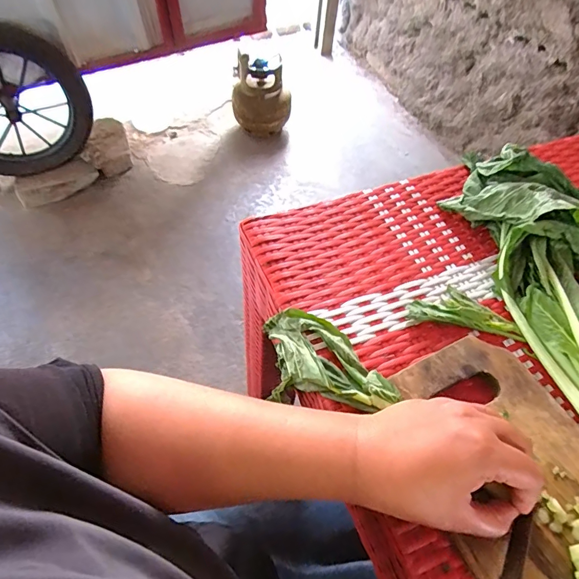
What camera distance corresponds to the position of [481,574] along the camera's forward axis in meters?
0.273

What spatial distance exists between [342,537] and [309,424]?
1.023ft

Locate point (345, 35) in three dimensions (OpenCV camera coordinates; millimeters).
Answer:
(317, -1441, 2283)

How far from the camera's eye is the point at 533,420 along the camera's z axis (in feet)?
1.117

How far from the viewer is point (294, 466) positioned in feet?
0.917

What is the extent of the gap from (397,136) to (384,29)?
1.736 ft

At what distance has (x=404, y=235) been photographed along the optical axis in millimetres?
472

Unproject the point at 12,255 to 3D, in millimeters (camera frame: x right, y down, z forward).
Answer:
(-894, -108, 1301)

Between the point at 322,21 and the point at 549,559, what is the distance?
256.7cm

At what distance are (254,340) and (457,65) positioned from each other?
163.4 cm

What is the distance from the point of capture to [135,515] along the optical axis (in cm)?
26.1

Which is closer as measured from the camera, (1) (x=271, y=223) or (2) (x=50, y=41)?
(1) (x=271, y=223)

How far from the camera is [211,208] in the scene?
4.843 feet

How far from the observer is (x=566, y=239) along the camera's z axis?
42.1cm

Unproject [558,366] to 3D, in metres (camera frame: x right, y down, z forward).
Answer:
(0.242, 0.069, 0.362)

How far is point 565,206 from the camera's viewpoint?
40.8 cm

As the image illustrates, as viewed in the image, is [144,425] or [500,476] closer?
[500,476]

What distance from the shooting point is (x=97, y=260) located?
1.300 meters

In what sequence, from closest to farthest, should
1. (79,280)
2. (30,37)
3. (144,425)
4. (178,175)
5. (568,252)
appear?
(144,425)
(568,252)
(30,37)
(79,280)
(178,175)

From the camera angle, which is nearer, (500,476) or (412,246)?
(500,476)

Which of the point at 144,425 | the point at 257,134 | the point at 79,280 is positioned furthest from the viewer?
the point at 257,134

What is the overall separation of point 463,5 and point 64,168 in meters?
1.612

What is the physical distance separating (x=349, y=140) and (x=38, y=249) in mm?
1446
